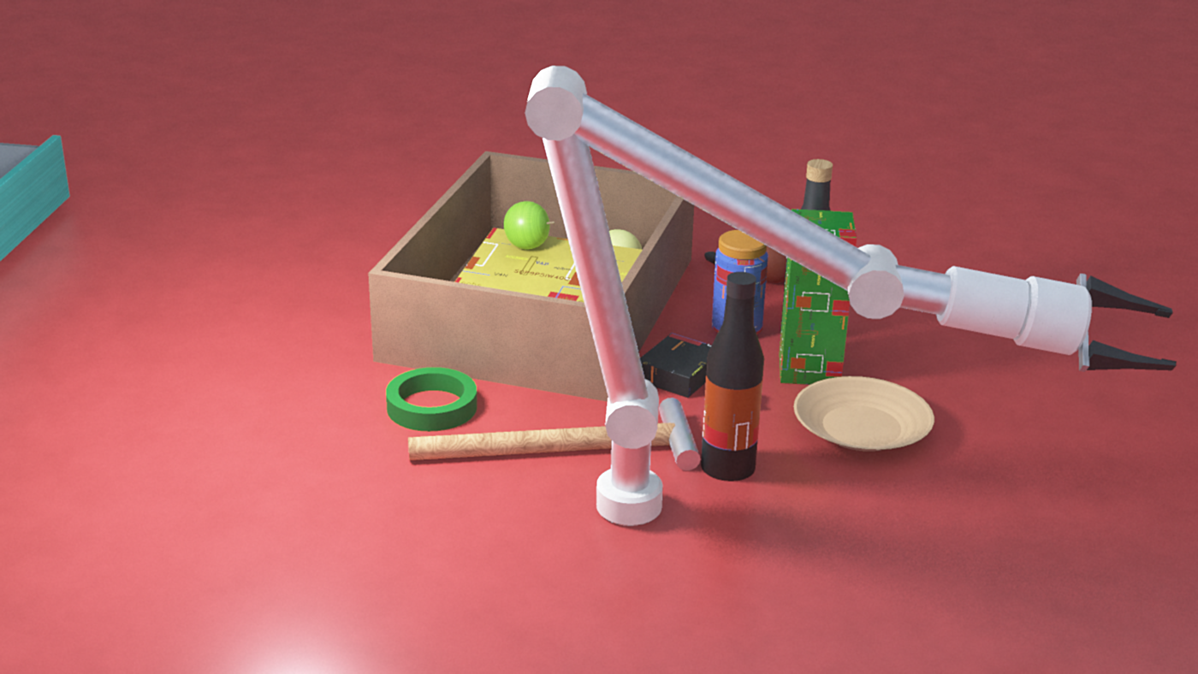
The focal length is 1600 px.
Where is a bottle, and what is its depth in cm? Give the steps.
Pixel: (733, 387)
Opposite edges: (706, 374), (762, 378)
Span in the image = √((762 − 706)² + (378 − 374)²) = 56 px
Physical span ≈ 5.9 cm
Depth = focal length × physical span ÷ span in the image = 1600 × 5.9 ÷ 56 = 168.6 cm
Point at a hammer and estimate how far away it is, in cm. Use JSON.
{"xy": [559, 440], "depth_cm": 175.3}
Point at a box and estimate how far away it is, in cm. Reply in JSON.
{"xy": [677, 364], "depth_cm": 188.8}
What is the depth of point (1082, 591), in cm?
156.8
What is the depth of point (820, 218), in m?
1.856
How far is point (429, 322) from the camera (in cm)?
188.6
